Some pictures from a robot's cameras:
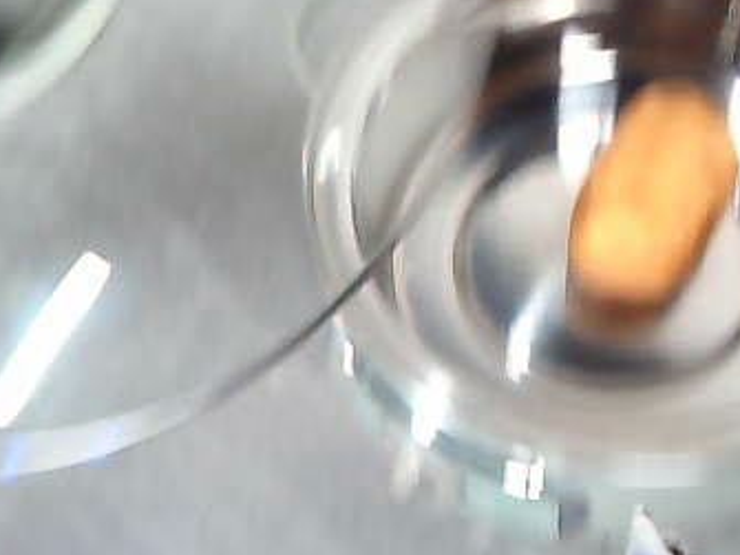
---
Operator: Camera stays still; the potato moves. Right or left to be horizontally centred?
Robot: left
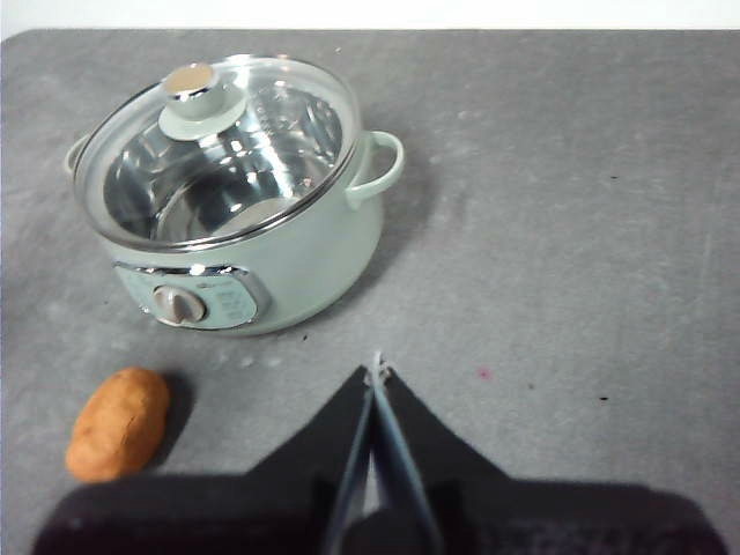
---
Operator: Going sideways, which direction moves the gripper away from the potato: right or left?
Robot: right
